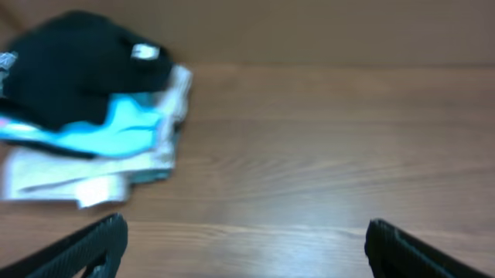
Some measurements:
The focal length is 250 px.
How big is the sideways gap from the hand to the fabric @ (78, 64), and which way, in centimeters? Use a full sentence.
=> Seen from the wrist camera, the fabric @ (78, 64) is offset from the fingertips by 22.6 cm left.
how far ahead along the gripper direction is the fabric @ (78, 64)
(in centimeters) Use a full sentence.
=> In the gripper's forward direction, the gap from the tips to the fabric @ (78, 64) measures 27.0 cm.
